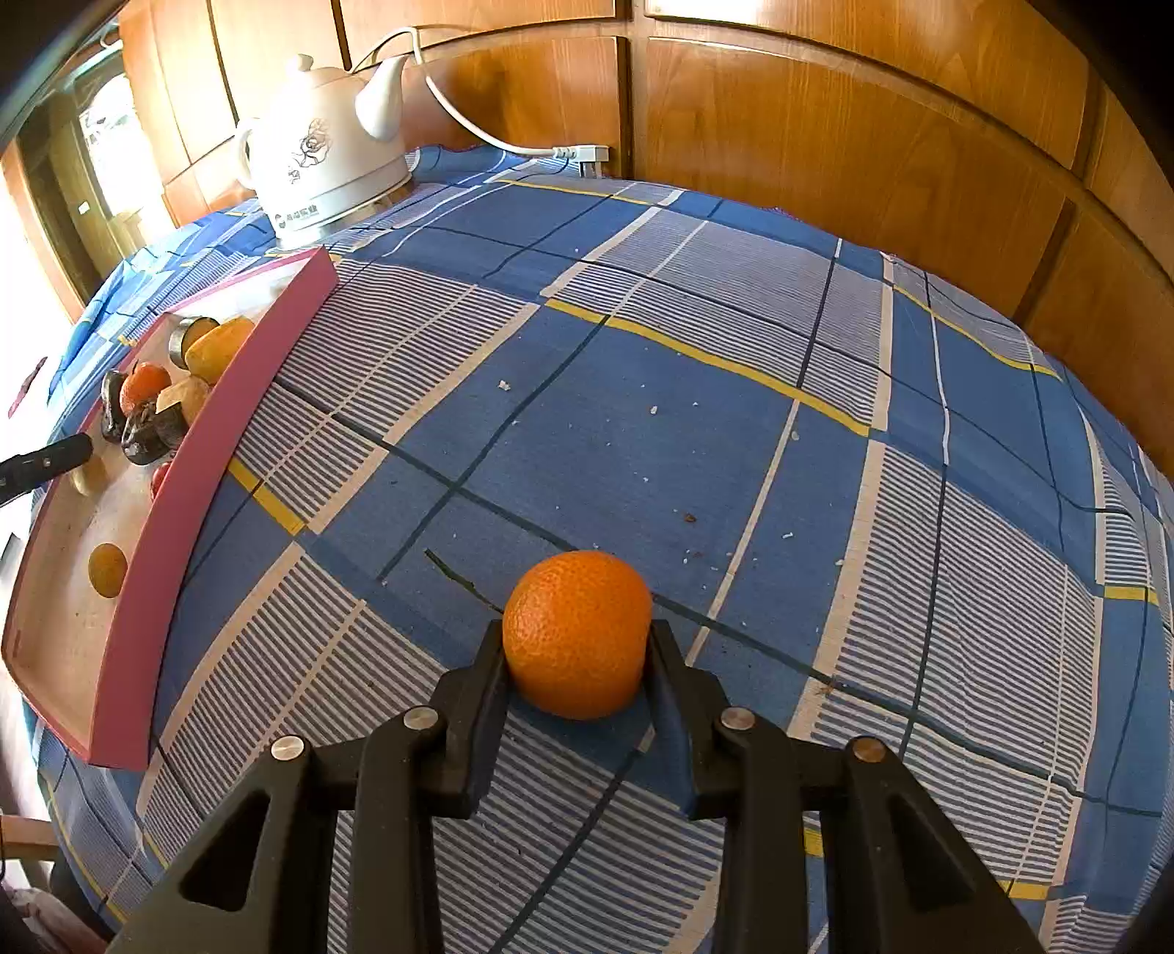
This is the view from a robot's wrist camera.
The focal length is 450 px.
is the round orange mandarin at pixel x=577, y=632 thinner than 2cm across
No.
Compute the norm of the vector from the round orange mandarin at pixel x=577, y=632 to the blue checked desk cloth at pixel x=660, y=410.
10.6cm.
